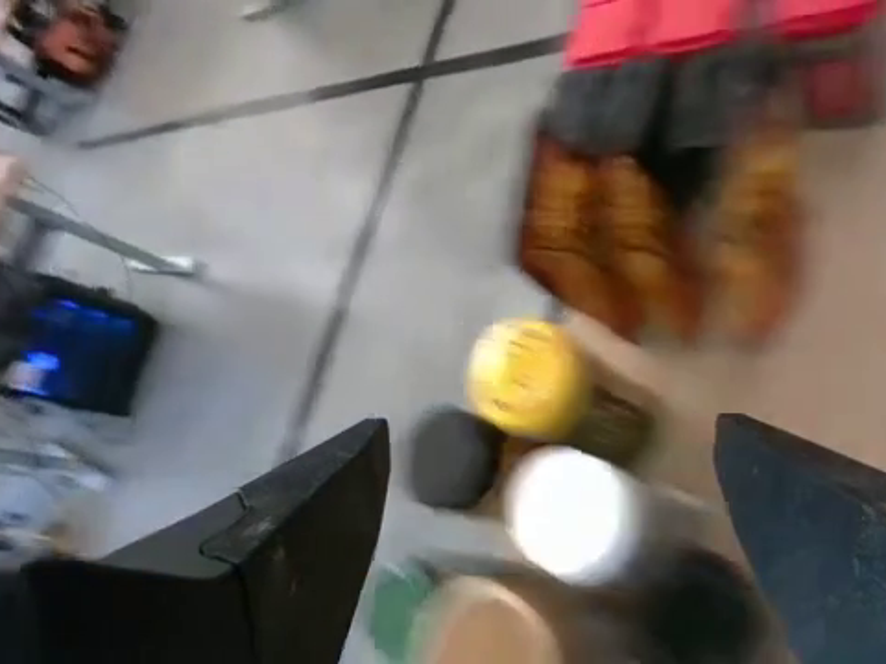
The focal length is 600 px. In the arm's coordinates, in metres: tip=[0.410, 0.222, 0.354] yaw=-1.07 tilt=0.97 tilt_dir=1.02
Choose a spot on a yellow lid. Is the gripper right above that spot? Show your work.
Yellow lid: at (526, 369)
Where the gripper would land: (799, 545)
Error right in the picture ≈ -0.069 m
Error up in the picture ≈ 0.064 m
Picture right, in the arm's axes = (cos(yaw), sin(yaw)) = (cos(-1.07), sin(-1.07)) = (0.480, -0.877)
Picture up, in the arm's axes = (-sin(yaw), cos(yaw)) = (0.877, 0.480)
Move = error right * picture right + error up * picture up = -0.069 * (0.480, -0.877) + 0.064 * (0.877, 0.480) = (0.023, 0.091) m
Goal = tip + move = (0.410, 0.222) + (0.023, 0.091) = (0.433, 0.313) m
Length of the move = sqrt(0.023^2 + 0.091^2) = 0.094 m
Lined up (within 0.02 m)? 0.094 >= 0.02, so no
